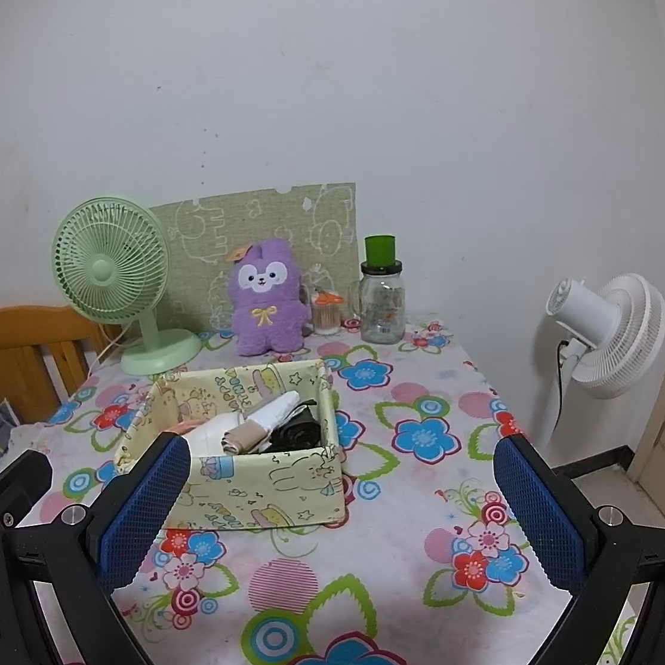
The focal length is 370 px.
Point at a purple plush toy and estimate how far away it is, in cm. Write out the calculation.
Position in the image: (269, 317)
Opposite edges: (231, 299), (298, 293)
Apparent span = √((298 - 231)² + (299 - 293)²) = 67 px
True span ≈ 12.4 cm
Distance = focal length × true span / apparent span = 370 × 12.4 / 67 = 68.5 cm
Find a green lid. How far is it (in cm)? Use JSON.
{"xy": [381, 246], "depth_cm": 59.3}
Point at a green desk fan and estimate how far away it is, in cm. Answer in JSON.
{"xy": [110, 249], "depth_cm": 47.3}
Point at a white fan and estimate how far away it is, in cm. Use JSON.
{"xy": [617, 325], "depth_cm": 60.1}
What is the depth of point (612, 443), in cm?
105.5
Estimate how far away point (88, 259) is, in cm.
46.4
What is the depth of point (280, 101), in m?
0.60
